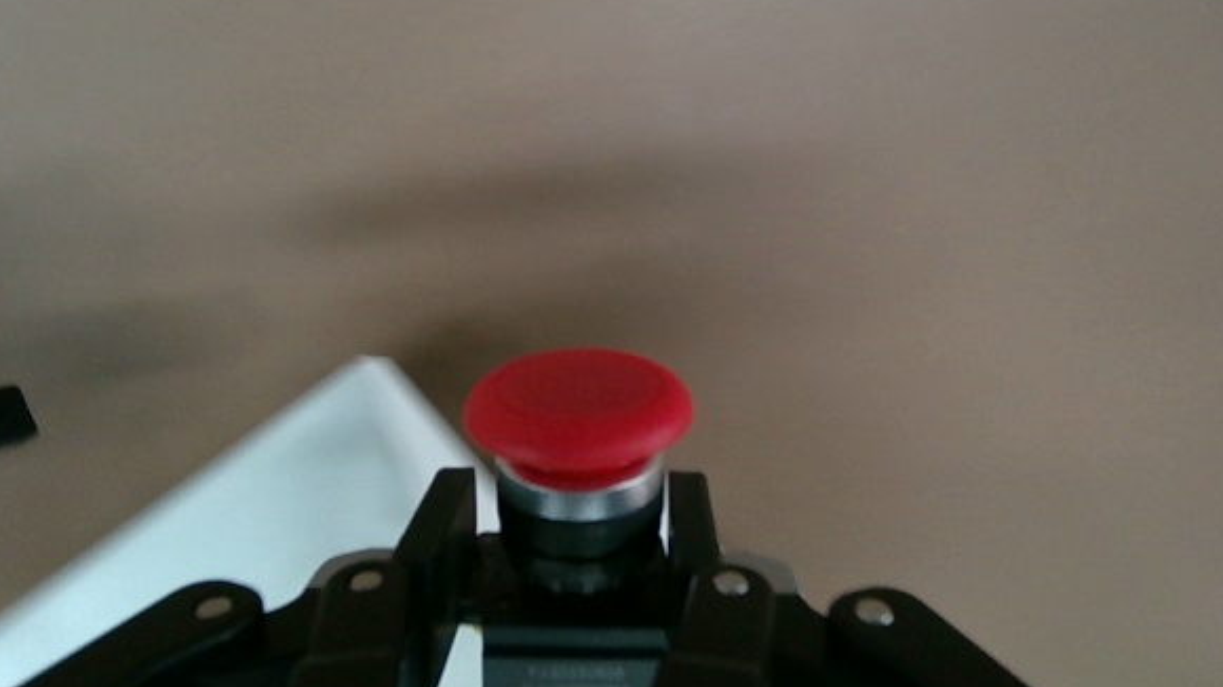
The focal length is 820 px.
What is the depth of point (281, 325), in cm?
45.6
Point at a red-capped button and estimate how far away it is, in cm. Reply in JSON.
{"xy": [578, 420], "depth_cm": 13.2}
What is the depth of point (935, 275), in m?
0.445
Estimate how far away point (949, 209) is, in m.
0.437
